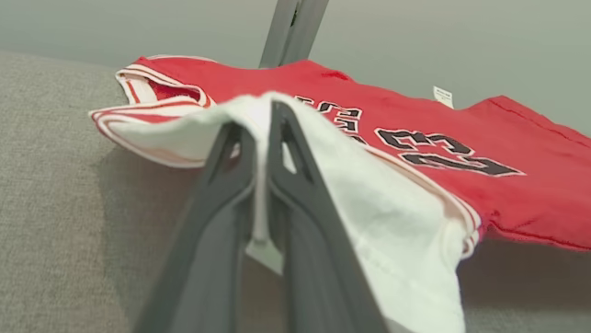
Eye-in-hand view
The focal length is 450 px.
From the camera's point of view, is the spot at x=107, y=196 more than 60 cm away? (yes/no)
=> no
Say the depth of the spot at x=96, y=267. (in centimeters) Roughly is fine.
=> 21 cm
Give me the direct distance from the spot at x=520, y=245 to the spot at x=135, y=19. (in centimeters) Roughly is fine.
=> 53 cm
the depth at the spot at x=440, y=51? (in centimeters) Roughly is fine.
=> 76 cm
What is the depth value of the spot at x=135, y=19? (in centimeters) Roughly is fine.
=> 59 cm
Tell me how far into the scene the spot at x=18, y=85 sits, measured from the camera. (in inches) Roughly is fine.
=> 12 in
